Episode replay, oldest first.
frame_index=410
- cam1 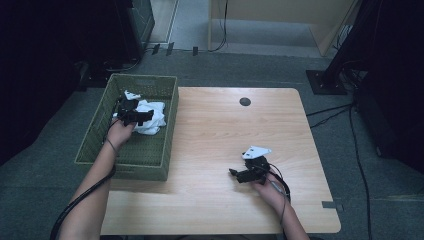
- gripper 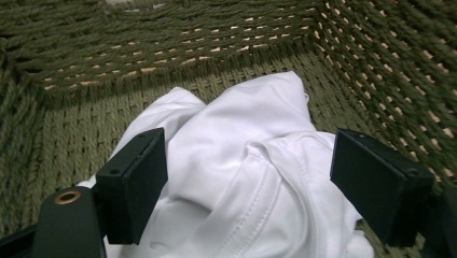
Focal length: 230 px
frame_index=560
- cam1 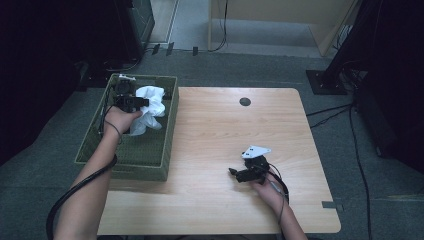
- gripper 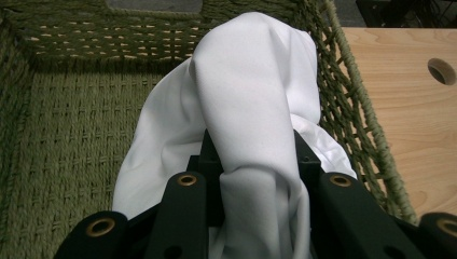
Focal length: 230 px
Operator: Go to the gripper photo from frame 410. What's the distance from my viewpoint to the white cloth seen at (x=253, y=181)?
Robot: 11.5 cm
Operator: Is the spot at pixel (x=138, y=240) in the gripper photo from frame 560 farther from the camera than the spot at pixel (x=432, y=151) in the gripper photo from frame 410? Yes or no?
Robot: No
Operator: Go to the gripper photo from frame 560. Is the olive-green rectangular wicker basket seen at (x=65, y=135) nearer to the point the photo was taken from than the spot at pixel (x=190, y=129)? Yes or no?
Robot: No
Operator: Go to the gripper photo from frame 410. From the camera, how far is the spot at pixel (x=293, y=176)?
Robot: 12.1 cm
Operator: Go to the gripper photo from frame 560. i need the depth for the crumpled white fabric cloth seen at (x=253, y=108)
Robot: 7.6 cm
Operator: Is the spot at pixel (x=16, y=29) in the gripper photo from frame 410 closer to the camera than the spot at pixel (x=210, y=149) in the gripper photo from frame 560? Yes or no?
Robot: No
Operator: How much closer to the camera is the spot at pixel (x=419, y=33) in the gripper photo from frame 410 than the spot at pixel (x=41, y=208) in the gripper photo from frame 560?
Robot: 6.9 cm
